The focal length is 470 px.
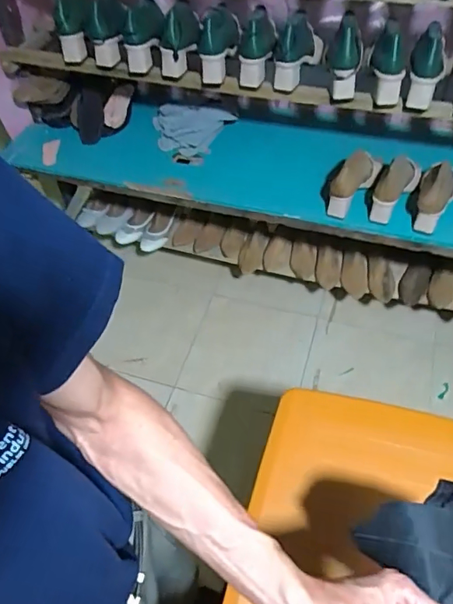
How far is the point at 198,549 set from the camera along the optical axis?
1.316ft

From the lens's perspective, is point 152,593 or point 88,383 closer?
point 88,383

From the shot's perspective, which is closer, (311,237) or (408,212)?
(408,212)

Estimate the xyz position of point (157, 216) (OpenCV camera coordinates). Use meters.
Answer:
(-0.242, -0.299, 1.659)

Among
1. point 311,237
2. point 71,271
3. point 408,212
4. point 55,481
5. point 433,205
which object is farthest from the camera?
point 311,237

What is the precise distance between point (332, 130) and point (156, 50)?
0.57 m

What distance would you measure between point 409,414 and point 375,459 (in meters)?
0.09

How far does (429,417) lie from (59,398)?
1.893 feet

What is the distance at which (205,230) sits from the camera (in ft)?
5.59

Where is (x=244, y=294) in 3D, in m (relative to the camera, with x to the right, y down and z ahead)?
(0.069, -0.029, 1.864)

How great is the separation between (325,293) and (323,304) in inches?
1.85

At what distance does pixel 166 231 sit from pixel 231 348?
0.49m

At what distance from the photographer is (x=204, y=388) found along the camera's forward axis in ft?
5.40

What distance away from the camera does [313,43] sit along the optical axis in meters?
1.05

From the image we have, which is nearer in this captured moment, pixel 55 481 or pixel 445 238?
pixel 55 481

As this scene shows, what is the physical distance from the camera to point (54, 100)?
141.5 centimetres

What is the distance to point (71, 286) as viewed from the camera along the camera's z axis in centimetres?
33.1

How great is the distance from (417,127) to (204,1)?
68.4cm

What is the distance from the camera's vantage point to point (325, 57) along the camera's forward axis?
3.627 ft

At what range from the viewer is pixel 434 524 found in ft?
1.43

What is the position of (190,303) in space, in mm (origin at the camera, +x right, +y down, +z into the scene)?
(-143, 8, 1871)

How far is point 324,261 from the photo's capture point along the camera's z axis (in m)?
1.57

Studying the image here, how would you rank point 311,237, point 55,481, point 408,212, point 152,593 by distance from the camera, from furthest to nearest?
point 311,237, point 408,212, point 152,593, point 55,481
